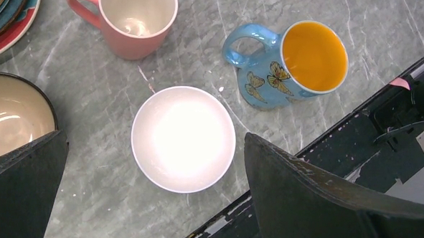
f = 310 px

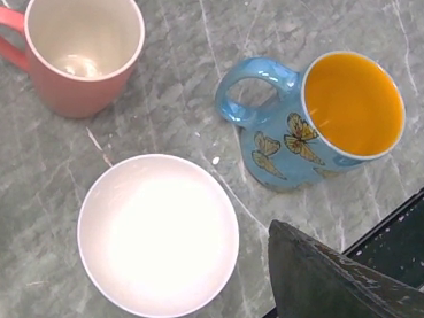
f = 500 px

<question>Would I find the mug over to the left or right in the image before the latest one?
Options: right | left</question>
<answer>right</answer>
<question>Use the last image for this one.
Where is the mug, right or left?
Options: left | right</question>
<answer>left</answer>
